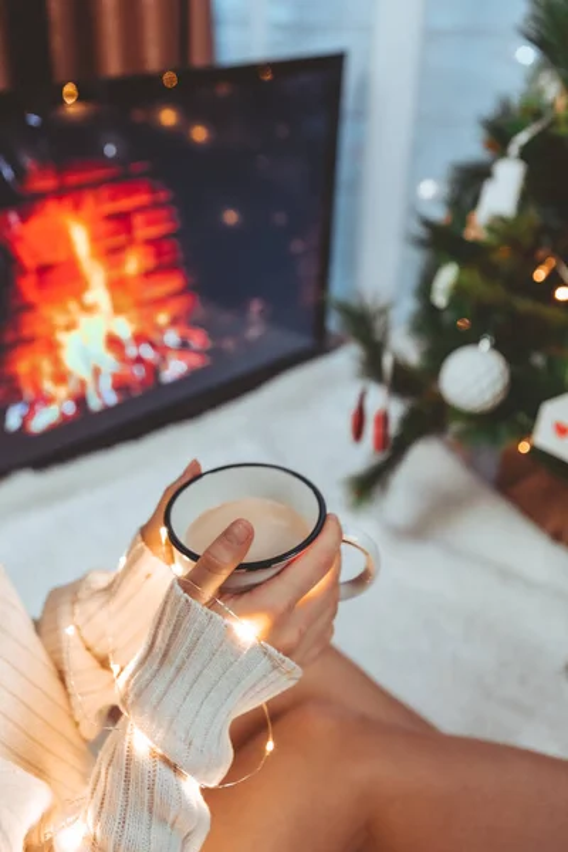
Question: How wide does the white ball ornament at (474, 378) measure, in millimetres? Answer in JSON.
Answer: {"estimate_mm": 66}

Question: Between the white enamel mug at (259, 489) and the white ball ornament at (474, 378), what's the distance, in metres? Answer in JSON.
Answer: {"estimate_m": 0.379}

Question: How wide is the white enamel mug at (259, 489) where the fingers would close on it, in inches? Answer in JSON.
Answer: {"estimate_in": 3.1}

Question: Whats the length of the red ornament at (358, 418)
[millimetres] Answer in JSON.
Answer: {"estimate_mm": 53}

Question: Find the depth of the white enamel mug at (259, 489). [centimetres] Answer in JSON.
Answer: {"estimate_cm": 71.4}

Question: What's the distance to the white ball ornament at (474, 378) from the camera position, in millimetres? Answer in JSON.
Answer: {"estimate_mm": 1033}

